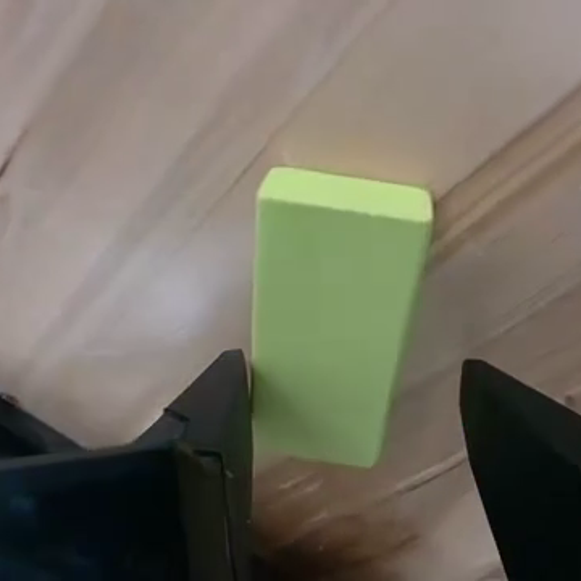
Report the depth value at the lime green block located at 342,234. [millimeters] About 86 millimeters from the camera.
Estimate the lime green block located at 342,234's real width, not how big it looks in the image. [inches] About 1.1 inches, judging by the image.
